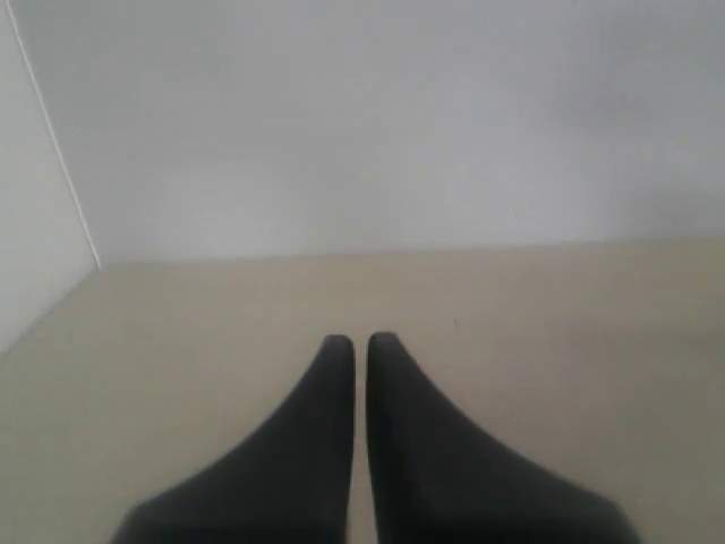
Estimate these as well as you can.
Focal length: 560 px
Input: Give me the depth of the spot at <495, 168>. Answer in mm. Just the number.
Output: 632
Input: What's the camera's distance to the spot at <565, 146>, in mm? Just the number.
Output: 614
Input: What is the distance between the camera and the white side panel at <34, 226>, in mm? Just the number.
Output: 628
